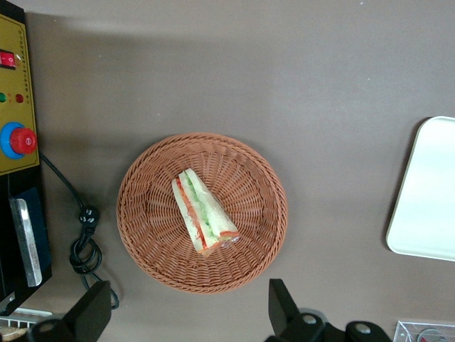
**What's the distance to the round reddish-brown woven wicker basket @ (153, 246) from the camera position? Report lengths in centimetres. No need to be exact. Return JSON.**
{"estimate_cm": 52}

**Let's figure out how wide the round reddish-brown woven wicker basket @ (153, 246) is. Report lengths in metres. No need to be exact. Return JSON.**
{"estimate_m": 0.29}

